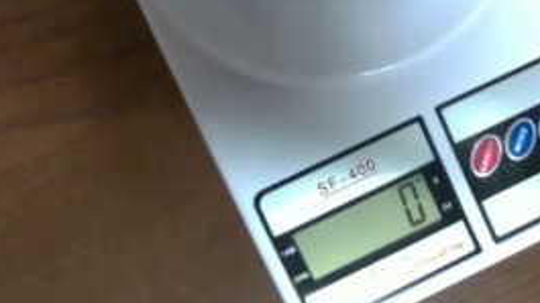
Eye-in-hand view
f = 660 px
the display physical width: 0.018 m
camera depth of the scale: 0.239 m
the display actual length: 0.052 m
